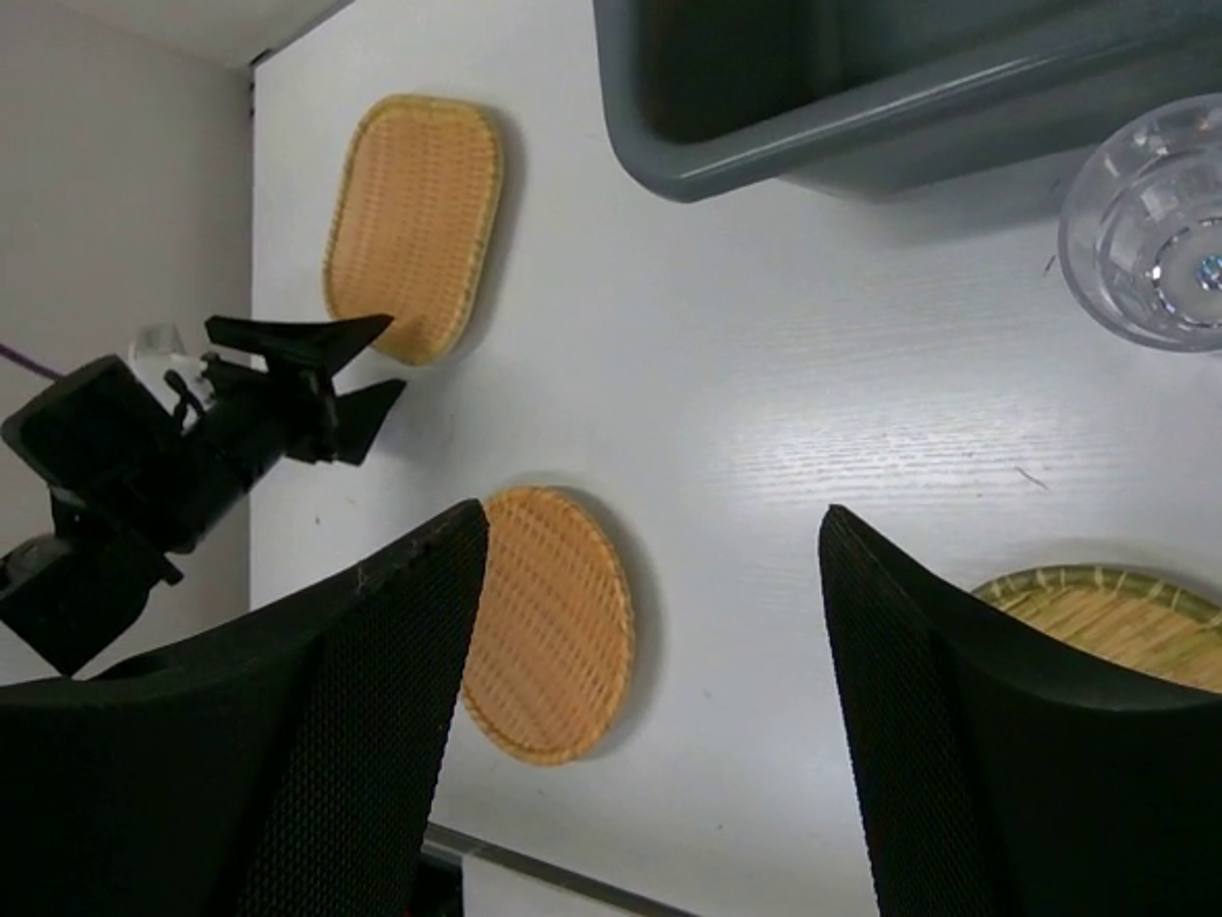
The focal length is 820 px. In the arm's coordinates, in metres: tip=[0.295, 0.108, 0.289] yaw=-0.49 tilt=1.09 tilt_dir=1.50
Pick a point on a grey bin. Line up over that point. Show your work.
Grey bin: at (851, 57)
Going straight down, the gripper lands at: (1049, 495)
Gap right in the picture ~ -0.089 m
Gap up in the picture ~ 0.229 m
Picture right, in the arm's axes = (cos(yaw), sin(yaw)) = (cos(-0.49), sin(-0.49)) = (0.882, -0.471)
Picture up, in the arm's axes = (-sin(yaw), cos(yaw)) = (0.471, 0.882)
Move = gap right * picture right + gap up * picture up = -0.089 * (0.882, -0.471) + 0.229 * (0.471, 0.882) = (0.029, 0.244) m
New position = tip + move = (0.295, 0.108) + (0.029, 0.244) = (0.324, 0.352) m
Distance to move = sqrt(0.029**2 + 0.244**2) = 0.246 m
Lined up before the move (within 0.02 m)? 0.246 >= 0.02, so no
